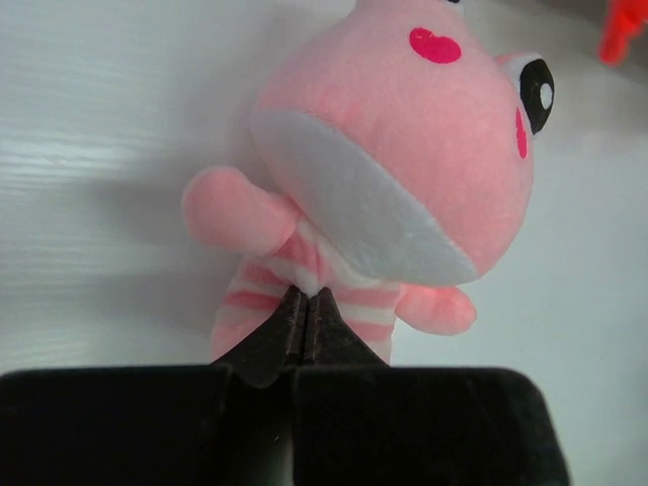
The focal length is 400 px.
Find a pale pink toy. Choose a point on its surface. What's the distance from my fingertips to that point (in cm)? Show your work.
Where the fingertips would meet: pixel (311, 291), depth ≈ 14.9 cm
Pale pink toy: pixel (392, 131), depth ≈ 11.7 cm
Ahead = object depth - fingertip depth = 11.7 - 14.9 = -3.2 cm
Right of the fingertips ≈ 2.5 cm
Down from the fingertips ≈ -5.1 cm
Distance = √(ahead² + right² + down²) = √((-3.2)² + 2.5² + (-5.1)²) = 6.5 cm
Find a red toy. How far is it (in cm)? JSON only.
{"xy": [618, 37], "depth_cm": 18.6}
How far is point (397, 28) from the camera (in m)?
0.123
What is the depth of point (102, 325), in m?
0.179
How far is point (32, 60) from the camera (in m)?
0.156
